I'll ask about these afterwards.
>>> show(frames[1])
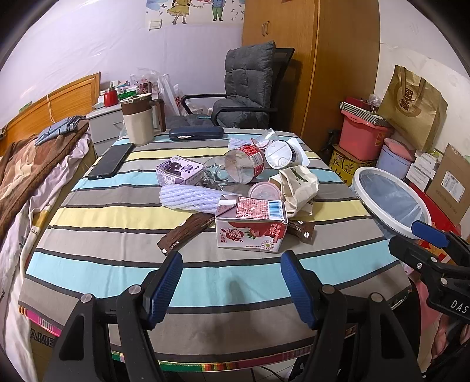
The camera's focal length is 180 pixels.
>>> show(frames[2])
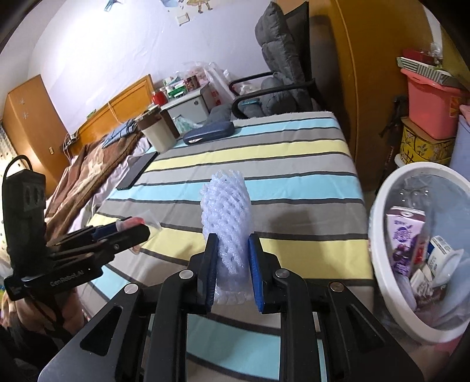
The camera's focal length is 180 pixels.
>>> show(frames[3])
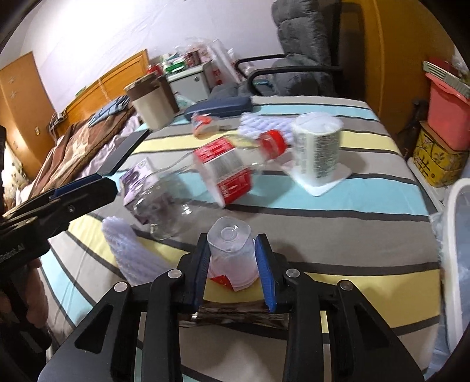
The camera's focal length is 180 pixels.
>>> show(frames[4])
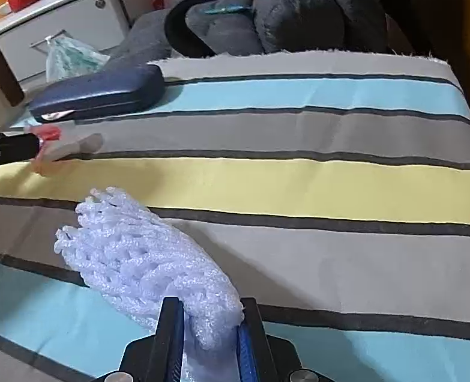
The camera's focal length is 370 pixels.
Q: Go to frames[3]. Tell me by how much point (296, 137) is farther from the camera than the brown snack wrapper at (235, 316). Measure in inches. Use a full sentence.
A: Taking the brown snack wrapper at (235, 316) as the reference, point (296, 137) is farther away by 1.8 in.
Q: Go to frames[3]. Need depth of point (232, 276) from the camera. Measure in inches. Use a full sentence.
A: In camera coordinates, point (232, 276) has a depth of 4.7 in.
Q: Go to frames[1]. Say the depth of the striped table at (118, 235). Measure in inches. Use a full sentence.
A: The distance between the camera and the striped table at (118, 235) comes out to 8.0 in.
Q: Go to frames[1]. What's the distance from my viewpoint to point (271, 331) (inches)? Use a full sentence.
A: The z-distance from the camera to point (271, 331) is 5.2 in.
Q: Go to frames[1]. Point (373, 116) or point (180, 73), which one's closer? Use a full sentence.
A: When point (180, 73) and point (373, 116) are compared by distance to the camera, the closer is point (373, 116).
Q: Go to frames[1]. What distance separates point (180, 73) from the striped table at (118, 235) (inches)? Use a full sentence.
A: The estimated distance from the striped table at (118, 235) to point (180, 73) is 49.9 in.
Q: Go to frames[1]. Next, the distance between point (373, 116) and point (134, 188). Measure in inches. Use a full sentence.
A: Between point (373, 116) and point (134, 188), the distance is 34.9 in.
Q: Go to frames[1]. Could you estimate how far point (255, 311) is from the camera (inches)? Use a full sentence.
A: Measured from the camera, point (255, 311) is 5.8 in away.
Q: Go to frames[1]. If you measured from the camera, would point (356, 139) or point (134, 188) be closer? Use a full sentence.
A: Checking point (356, 139) against point (134, 188), the one with less depth is point (134, 188).
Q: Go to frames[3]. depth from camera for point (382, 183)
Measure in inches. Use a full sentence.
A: The z-distance from the camera to point (382, 183) is 5.7 in.
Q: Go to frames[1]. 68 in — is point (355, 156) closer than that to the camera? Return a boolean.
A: true
